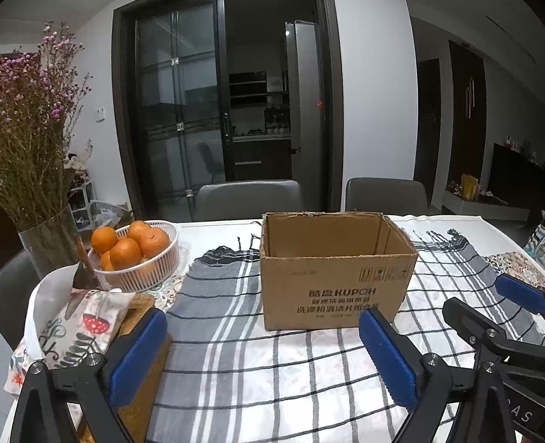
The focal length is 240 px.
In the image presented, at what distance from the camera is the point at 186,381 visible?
0.268 meters

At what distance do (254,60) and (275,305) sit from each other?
356.7 centimetres

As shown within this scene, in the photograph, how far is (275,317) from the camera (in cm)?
34.3

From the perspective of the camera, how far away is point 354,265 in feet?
0.971

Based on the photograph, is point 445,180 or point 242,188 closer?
point 242,188

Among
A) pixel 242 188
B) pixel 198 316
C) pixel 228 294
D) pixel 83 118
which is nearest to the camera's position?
pixel 198 316

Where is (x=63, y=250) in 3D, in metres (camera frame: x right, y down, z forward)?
(-0.351, 0.040, 0.280)

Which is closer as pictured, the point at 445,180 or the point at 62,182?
the point at 62,182

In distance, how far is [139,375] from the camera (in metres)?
0.072

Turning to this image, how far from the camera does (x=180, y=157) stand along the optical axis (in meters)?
1.570

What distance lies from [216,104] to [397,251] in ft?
4.838

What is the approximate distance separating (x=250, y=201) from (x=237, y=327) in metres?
0.483

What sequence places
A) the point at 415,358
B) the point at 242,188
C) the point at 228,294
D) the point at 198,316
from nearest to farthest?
the point at 415,358, the point at 198,316, the point at 228,294, the point at 242,188

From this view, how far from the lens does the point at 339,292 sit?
318 millimetres

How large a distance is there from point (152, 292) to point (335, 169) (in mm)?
1367

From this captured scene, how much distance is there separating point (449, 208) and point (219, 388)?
2.958 meters

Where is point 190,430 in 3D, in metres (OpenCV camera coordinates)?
(-0.102, 0.261, 0.198)

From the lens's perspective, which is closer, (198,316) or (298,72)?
(198,316)

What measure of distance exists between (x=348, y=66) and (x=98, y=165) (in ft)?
6.213

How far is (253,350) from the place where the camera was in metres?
0.326

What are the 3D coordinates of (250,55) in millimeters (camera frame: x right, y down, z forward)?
(-292, -2450, 2839)

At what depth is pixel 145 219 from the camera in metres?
1.701

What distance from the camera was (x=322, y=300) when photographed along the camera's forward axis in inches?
12.79
